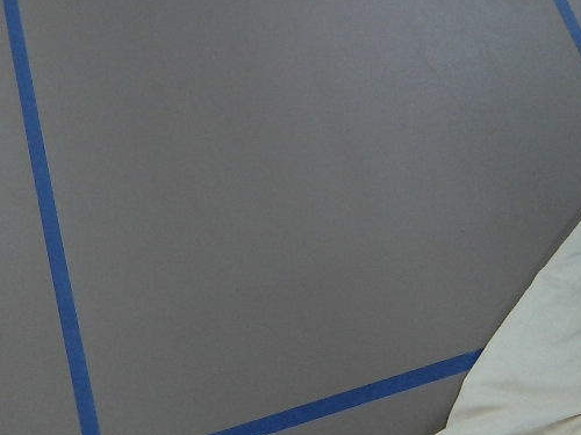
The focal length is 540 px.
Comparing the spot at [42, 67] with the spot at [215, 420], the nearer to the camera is the spot at [215, 420].
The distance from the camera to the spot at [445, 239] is 36 cm.
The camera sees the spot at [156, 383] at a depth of 32 cm.
